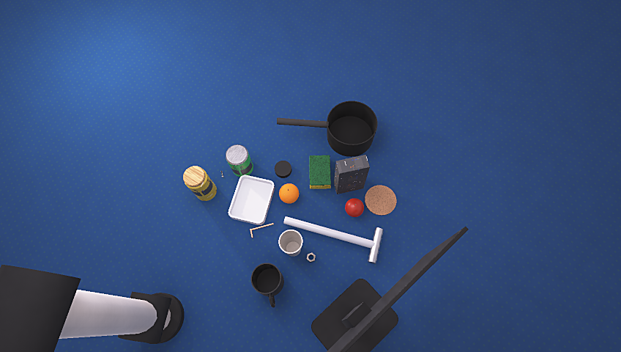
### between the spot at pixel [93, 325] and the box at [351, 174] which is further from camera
That's the box at [351, 174].

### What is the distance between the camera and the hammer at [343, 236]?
1.2 meters, roughly.

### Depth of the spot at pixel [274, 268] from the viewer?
Somewhere near 1.2 meters.

